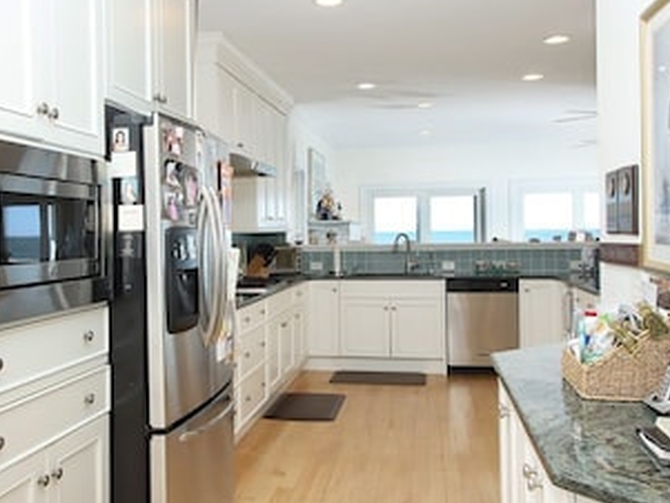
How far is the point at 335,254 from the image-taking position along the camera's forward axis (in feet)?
22.9

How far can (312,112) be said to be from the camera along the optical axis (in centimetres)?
777

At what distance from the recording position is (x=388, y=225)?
1160 centimetres

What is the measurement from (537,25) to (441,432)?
258 centimetres

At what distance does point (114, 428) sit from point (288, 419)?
260 cm

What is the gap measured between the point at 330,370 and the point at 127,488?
4246 mm

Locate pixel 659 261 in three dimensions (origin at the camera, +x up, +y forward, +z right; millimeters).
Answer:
(-25, 2189, 892)

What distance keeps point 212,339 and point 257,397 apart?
81.8 inches

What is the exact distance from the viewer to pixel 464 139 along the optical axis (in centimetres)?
1068

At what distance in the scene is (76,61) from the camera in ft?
6.93

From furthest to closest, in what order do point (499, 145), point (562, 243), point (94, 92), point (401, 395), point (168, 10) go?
point (499, 145)
point (562, 243)
point (401, 395)
point (168, 10)
point (94, 92)

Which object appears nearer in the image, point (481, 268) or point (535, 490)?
point (535, 490)

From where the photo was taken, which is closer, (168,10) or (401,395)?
(168,10)

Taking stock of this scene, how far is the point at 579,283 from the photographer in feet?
18.5

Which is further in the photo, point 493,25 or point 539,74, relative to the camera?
point 539,74

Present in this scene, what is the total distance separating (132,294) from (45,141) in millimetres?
628

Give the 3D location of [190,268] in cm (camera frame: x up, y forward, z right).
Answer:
(-6, 259, -52)

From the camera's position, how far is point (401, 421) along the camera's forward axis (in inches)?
193

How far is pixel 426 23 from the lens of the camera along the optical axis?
458cm

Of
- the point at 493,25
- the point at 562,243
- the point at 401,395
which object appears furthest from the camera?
the point at 562,243

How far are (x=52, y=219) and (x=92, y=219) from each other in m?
0.22

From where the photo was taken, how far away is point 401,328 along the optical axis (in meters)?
6.42

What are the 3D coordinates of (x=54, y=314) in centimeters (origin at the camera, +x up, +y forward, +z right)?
(-18, 200, -80)
